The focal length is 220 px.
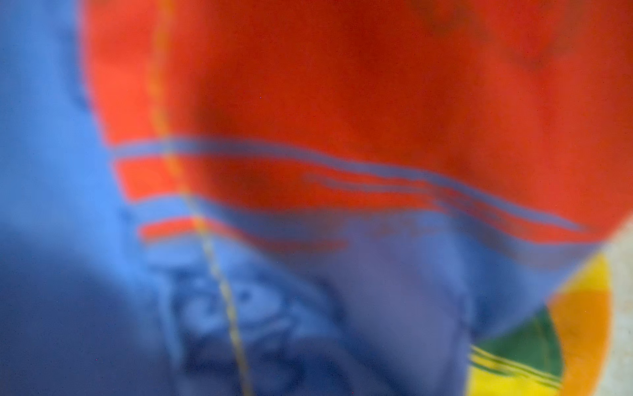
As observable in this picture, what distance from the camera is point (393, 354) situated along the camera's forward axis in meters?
0.063

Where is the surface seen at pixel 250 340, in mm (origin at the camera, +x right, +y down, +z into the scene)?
(-24, 48, 78)

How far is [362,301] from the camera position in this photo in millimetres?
81

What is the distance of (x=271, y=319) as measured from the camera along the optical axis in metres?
0.076

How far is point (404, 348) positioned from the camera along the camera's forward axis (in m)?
0.079

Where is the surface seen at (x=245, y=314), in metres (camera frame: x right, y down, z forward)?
(-0.026, 0.040, 0.077)

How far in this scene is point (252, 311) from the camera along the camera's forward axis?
7.7cm

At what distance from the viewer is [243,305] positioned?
78 mm

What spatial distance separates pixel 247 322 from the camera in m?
0.077

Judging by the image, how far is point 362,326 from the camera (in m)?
0.078

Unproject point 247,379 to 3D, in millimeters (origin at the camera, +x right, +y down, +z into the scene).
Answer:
(-26, 63, 81)

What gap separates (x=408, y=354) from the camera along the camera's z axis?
0.079 meters
